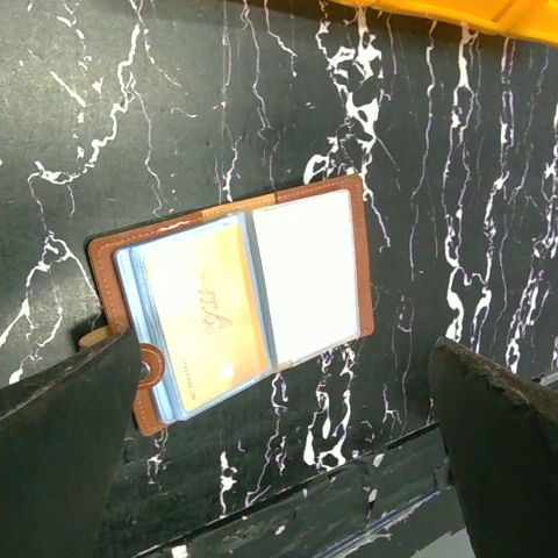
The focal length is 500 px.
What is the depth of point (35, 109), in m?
0.200
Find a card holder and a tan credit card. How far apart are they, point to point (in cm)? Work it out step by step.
Card holder: pixel (285, 227), depth ≈ 27.3 cm
Tan credit card: pixel (200, 278), depth ≈ 25.0 cm
Difference in the image plane ≈ 5.0 cm
Depth difference = 27.3 - 25.0 = 2.3 cm
Straight-line distance = sqrt(difference in the image plane^2 + depth difference^2) = sqrt(5.0^2 + 2.3^2) = 5.5 cm
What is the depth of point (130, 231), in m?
0.231
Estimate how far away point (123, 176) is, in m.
0.227
